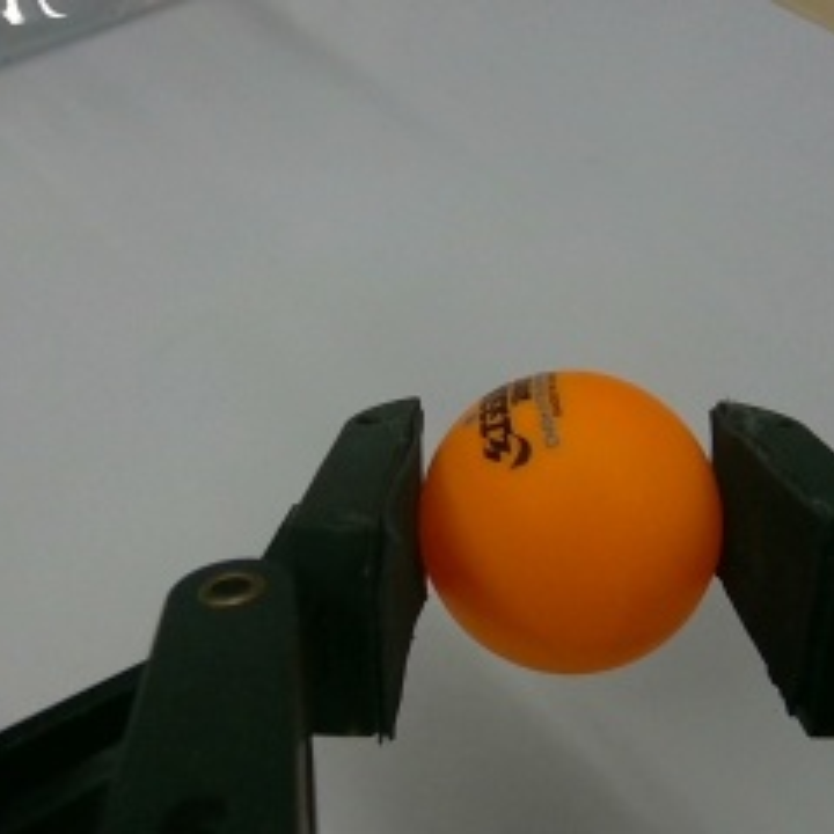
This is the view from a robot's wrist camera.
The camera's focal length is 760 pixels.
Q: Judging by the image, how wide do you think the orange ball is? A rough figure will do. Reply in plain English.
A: For the orange ball, the width is 4 cm.
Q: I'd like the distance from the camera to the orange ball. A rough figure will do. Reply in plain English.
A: The orange ball appears at a camera distance of 8 cm.
